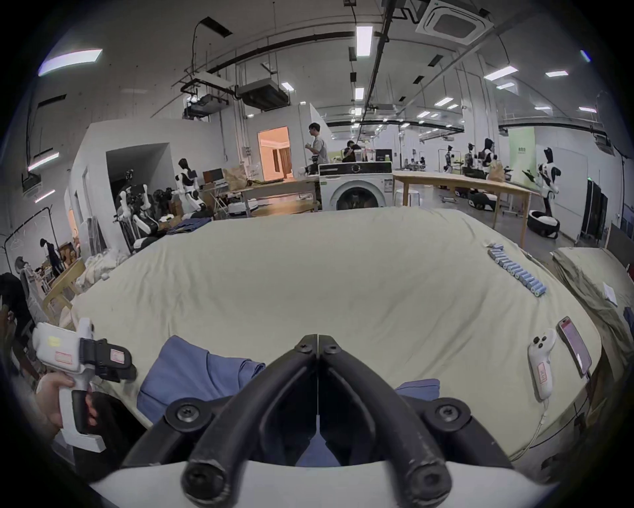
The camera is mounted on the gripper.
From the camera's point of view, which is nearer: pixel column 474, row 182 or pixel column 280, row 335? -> pixel column 280, row 335
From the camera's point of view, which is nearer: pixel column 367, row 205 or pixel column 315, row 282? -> pixel column 315, row 282
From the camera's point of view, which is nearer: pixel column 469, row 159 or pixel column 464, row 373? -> pixel column 464, row 373
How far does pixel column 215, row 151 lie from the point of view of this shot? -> about 496.6 centimetres
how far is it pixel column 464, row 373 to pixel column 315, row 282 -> about 36.7 centimetres
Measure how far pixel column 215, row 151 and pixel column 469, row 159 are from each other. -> about 752.9 centimetres
